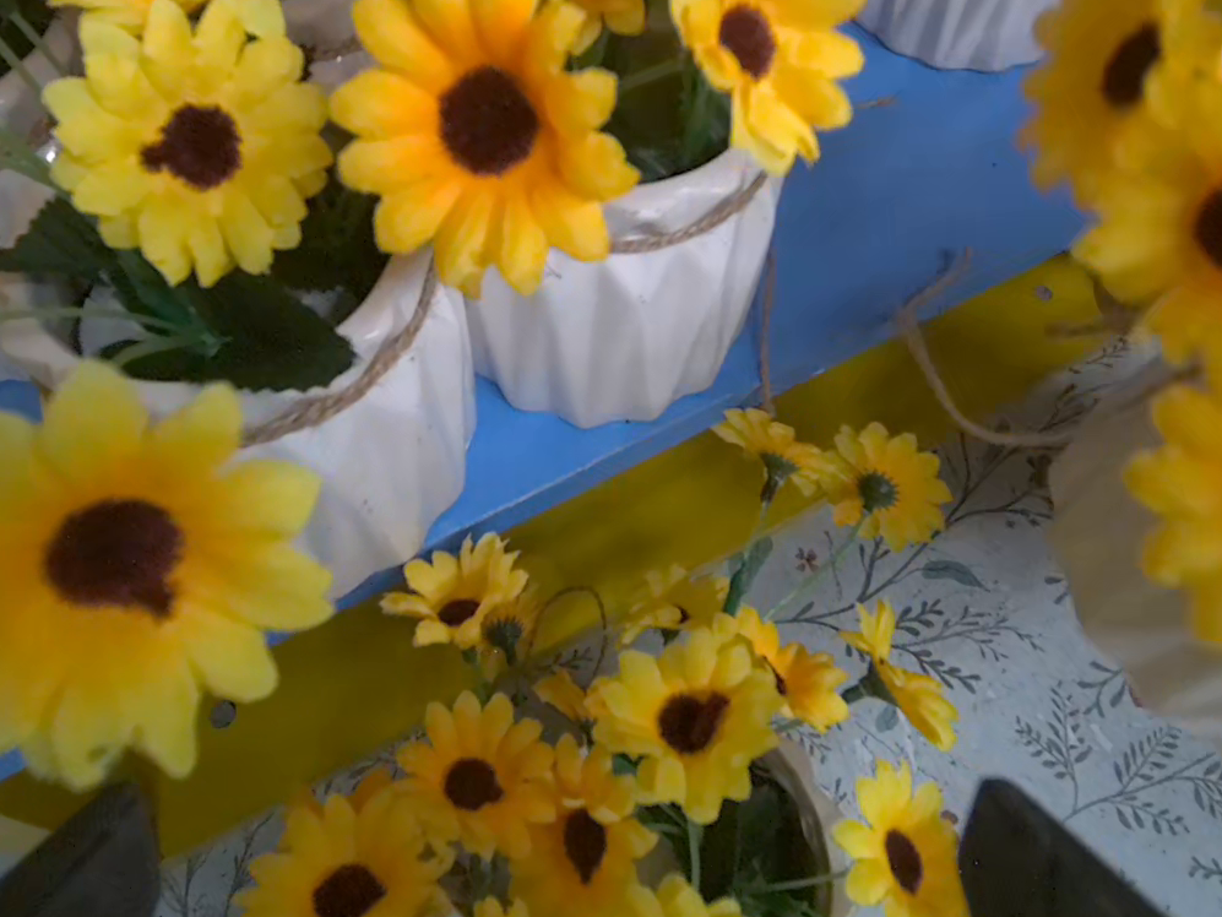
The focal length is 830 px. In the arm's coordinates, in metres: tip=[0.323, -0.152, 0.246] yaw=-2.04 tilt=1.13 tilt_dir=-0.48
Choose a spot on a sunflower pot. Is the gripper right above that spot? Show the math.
Sunflower pot: at (623, 331)
Spot straight below the gripper: (549, 912)
Error right in the picture ~ 0.016 m
Error up in the picture ~ 0.103 m
Picture right, in the arm's axes = (cos(yaw), sin(yaw)) = (cos(-2.04), sin(-2.04)) = (-0.452, -0.892)
Picture up, in the arm's axes = (-sin(yaw), cos(yaw)) = (0.892, -0.452)
Move = error right * picture right + error up * picture up = 0.016 * (-0.452, -0.892) + 0.103 * (0.892, -0.452) = (0.085, -0.061) m
Target = tip + move = (0.323, -0.152) + (0.085, -0.061) = (0.408, -0.213) m
Distance to move = sqrt(0.085**2 + (-0.061)**2) = 0.105 m
Lined up (within 0.02 m)? 0.105 >= 0.02, so no
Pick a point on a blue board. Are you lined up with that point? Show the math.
Blue board: at (917, 188)
Spot straight below the gripper: (549, 912)
Error right in the picture ~ 0.127 m
Error up in the picture ~ 0.198 m
Picture right, in the arm's axes = (cos(yaw), sin(yaw)) = (cos(-2.04), sin(-2.04)) = (-0.452, -0.892)
Picture up, in the arm's axes = (-sin(yaw), cos(yaw)) = (0.892, -0.452)
Move = error right * picture right + error up * picture up = 0.127 * (-0.452, -0.892) + 0.198 * (0.892, -0.452) = (0.119, -0.203) m
Target = tip + move = (0.323, -0.152) + (0.119, -0.203) = (0.442, -0.355) m
Distance to move = sqrt(0.119**2 + (-0.203)**2) = 0.235 m
Lined up (within 0.02 m)? 0.235 >= 0.02, so no
